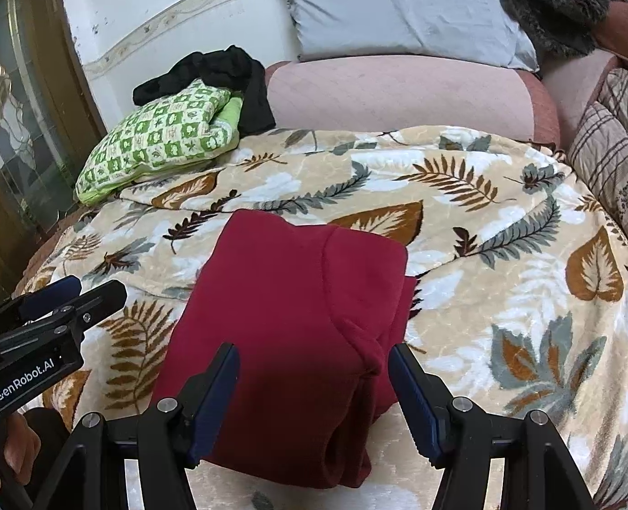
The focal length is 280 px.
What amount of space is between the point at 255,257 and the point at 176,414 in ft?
0.673

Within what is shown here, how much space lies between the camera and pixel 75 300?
110mm

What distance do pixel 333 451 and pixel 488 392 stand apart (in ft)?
0.467

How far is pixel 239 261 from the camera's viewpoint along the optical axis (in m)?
0.265

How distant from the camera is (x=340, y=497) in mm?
145

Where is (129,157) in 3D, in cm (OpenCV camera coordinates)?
(-44.6, -24.9, 55.0)

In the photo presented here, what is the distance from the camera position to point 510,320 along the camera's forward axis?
22.3 centimetres

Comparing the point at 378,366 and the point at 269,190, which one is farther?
the point at 269,190

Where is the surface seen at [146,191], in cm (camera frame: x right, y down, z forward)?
(-39.5, -15.8, 57.1)

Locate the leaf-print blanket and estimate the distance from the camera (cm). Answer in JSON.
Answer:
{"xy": [512, 236], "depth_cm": 30.6}

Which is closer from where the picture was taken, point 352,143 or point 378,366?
point 378,366

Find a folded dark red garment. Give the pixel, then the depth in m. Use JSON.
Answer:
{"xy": [298, 299], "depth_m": 0.219}

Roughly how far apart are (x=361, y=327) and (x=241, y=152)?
57.8cm

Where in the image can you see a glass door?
(2, 136)

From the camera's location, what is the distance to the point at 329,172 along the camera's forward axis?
0.479 metres

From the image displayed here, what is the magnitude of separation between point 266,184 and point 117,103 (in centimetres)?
111.0

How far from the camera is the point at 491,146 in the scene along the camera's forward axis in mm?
473

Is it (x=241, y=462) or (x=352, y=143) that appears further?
(x=352, y=143)

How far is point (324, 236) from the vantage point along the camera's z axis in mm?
275

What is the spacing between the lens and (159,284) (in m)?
0.334
